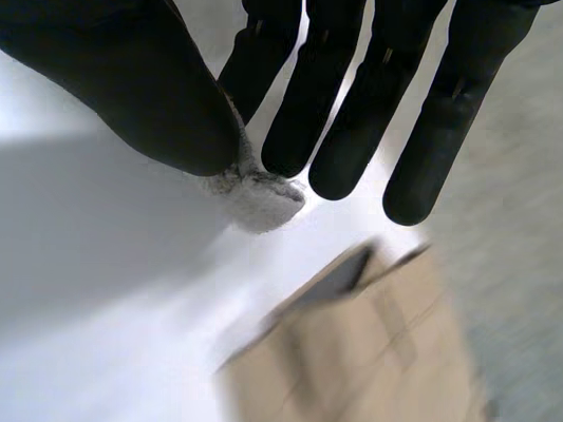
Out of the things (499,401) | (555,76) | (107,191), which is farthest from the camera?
(499,401)

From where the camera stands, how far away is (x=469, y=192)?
55.6 centimetres

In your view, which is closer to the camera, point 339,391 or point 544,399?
point 339,391

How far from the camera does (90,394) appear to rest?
18.0cm

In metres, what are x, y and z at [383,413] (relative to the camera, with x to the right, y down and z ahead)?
(0.054, 0.107, 0.219)

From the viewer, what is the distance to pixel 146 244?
0.746 feet

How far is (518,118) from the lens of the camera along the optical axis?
0.51 m

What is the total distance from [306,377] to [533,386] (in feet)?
1.71

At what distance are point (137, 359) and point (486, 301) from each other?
0.53 meters

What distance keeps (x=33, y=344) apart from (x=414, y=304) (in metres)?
0.23

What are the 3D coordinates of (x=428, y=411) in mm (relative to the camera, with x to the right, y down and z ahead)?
(87, 120, 246)

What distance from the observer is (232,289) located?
0.26m

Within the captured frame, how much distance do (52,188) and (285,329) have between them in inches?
5.64

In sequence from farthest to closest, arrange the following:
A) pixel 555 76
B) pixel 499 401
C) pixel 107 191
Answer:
pixel 499 401
pixel 555 76
pixel 107 191

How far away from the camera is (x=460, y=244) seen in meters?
0.58

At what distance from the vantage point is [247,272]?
0.904 feet

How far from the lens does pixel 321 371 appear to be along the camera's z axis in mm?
216

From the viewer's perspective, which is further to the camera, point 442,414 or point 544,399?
point 544,399

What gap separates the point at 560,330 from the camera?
54.6 centimetres

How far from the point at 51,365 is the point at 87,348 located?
0.02 meters

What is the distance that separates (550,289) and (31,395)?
1.923ft

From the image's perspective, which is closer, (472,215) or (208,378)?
(208,378)

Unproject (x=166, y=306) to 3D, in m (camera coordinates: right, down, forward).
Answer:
(-0.061, 0.050, 0.218)
